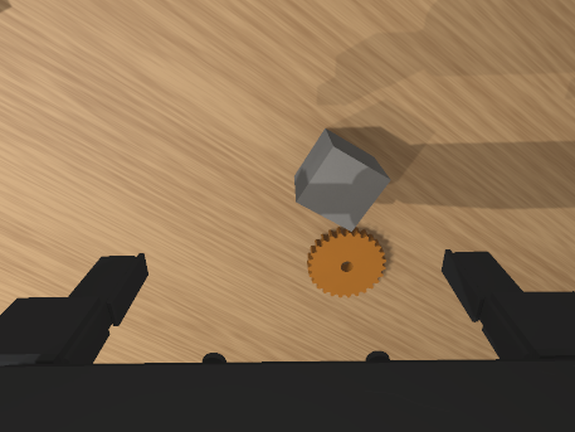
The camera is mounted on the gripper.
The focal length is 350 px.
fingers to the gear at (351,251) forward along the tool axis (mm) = 82
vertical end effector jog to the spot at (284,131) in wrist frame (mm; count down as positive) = -21
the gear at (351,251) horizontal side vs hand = right
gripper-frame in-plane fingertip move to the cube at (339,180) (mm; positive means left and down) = [-22, -5]
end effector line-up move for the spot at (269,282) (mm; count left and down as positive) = [+16, +85]
